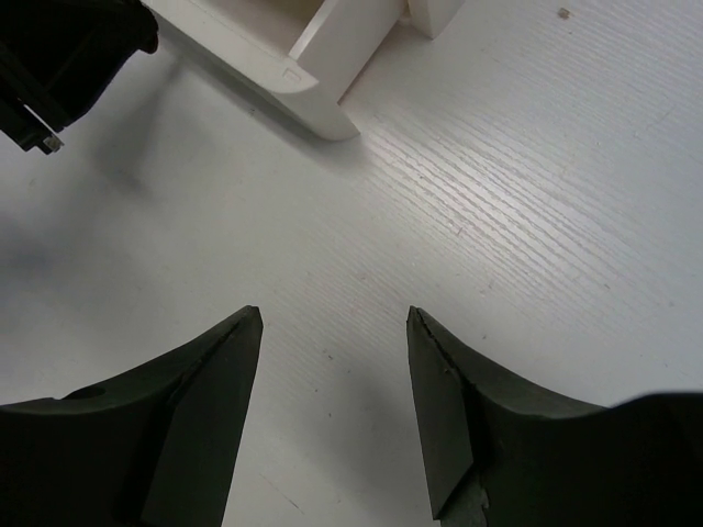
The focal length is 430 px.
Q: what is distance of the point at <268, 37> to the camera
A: About 0.27 m from the camera.
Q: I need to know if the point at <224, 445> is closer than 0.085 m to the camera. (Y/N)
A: N
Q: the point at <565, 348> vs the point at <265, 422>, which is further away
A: That would be the point at <265, 422>.
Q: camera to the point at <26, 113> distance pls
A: Maybe 0.20 m.
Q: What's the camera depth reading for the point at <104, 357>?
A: 0.31 m.
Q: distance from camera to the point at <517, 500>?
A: Its depth is about 0.06 m.
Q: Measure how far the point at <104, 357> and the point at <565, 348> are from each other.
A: approx 0.30 m
